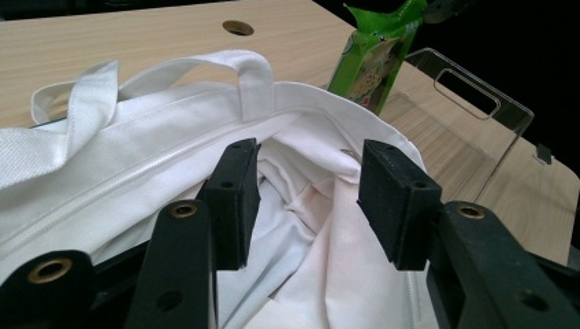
Seen from the camera, pixel (x=37, y=114) lies at a depth of 23 cm.
Of pixel (x=45, y=126) and pixel (x=140, y=25), the one in front from the camera's view is pixel (x=45, y=126).
From where the picture was taken, pixel (x=368, y=88) is about 29 cm away.
Going straight from pixel (x=45, y=126) to pixel (x=37, y=114) covers 10 cm.
Measured in 3D, the distance from pixel (x=271, y=80) to pixel (x=140, y=25) is 30 cm.
The photo places pixel (x=271, y=80) at a depth of 20 cm.
The distance between the camera and pixel (x=233, y=17) comes out to 48 cm.
